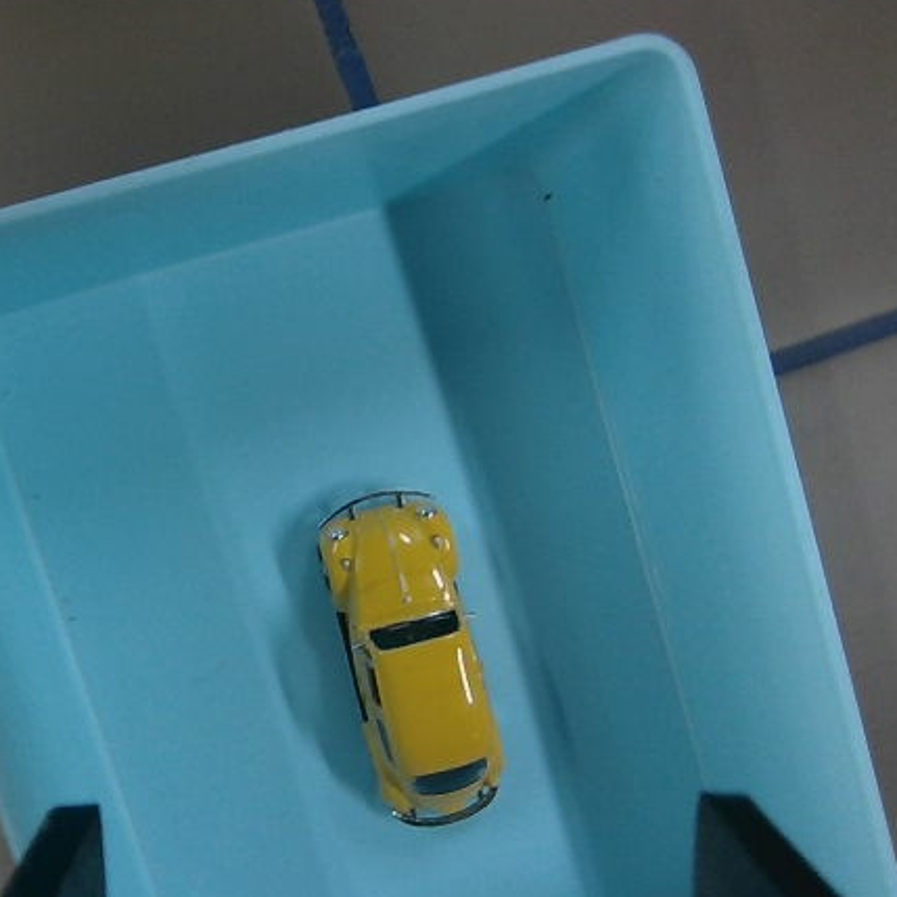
Along the gripper's pointing direction, would the car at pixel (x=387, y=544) lie beyond a 28 cm advance?
Answer:
no
Which direction, up or down in its own view, must the hand go to point right at the car? Reply in plain English.
Answer:
Shift up.
